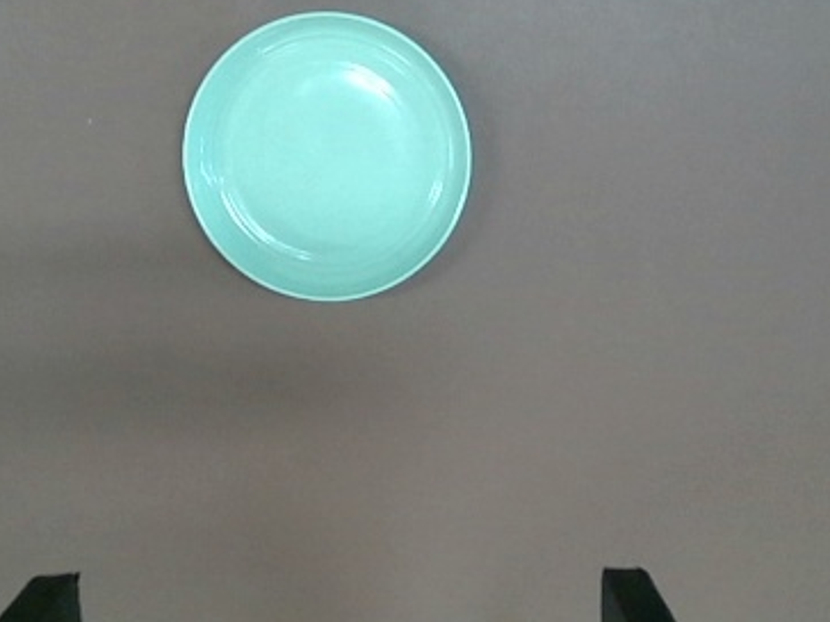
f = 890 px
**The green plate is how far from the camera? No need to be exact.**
62 cm

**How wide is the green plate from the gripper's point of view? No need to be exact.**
20 cm

